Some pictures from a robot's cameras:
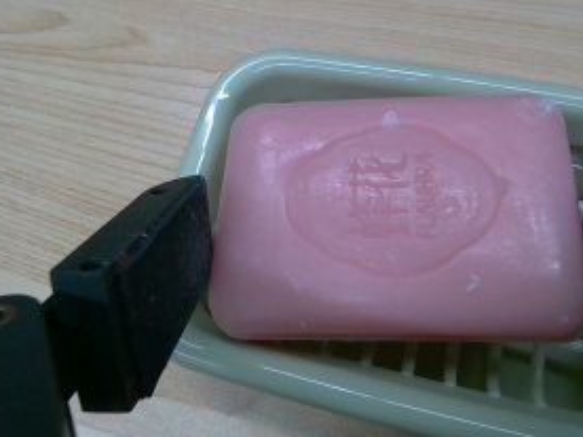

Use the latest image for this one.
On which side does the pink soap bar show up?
right

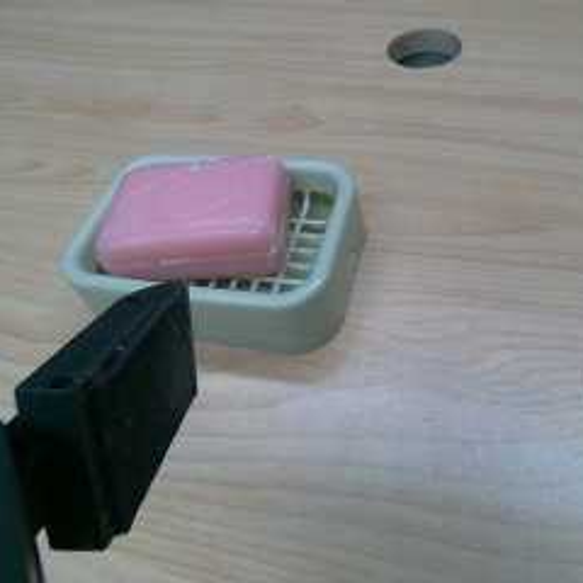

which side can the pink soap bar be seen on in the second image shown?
left

